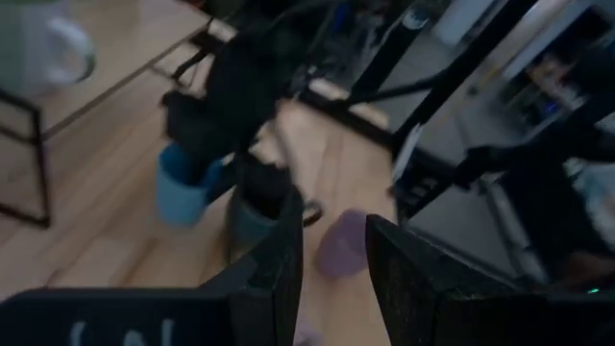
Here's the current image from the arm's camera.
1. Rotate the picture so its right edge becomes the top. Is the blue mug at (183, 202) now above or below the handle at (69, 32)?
above
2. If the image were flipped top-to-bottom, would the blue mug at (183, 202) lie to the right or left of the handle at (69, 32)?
right
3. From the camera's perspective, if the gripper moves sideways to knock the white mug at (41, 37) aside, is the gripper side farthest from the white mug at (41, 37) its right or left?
right
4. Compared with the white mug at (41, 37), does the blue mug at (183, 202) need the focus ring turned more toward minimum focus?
no
